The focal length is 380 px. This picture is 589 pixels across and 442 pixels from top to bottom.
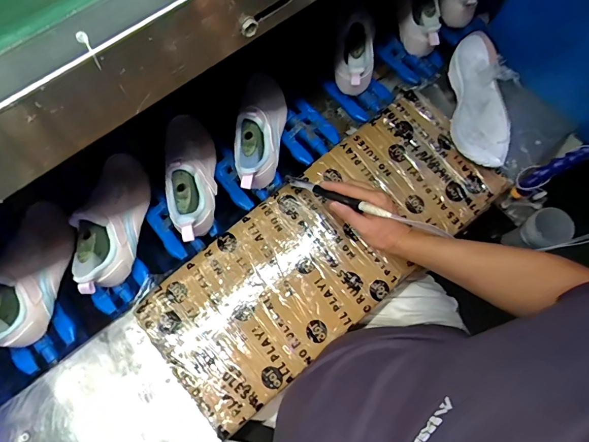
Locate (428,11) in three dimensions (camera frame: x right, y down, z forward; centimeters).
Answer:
(24.6, -38.4, 69.2)

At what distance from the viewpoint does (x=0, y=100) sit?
244mm

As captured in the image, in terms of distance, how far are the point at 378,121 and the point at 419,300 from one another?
0.32 metres

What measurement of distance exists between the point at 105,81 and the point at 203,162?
0.34 meters

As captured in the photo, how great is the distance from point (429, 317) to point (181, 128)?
1.708ft

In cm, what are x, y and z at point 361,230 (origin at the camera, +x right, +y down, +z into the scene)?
(9.9, 1.4, 55.9)

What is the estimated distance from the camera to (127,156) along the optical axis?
0.64m

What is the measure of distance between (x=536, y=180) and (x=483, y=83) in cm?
20.8

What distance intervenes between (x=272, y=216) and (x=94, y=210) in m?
0.26

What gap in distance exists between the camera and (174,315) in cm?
56.0

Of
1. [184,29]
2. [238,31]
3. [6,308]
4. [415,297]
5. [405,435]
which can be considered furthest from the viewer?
[415,297]

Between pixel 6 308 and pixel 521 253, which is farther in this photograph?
pixel 6 308

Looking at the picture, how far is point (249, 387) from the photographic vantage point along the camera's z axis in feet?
1.77

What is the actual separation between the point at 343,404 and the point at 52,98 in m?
0.37

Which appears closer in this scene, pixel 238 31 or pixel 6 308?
pixel 238 31

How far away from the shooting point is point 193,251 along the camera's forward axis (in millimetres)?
640

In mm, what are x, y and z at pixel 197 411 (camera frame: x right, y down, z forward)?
(-135, 266, 526)

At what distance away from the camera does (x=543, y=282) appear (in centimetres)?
45.7

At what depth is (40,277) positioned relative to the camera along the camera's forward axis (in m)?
0.56

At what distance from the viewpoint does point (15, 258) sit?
0.56 meters

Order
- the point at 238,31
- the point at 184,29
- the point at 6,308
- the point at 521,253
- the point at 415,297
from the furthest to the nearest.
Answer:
the point at 415,297 → the point at 6,308 → the point at 521,253 → the point at 238,31 → the point at 184,29

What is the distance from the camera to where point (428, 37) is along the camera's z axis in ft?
2.30

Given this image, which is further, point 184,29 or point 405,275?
point 405,275
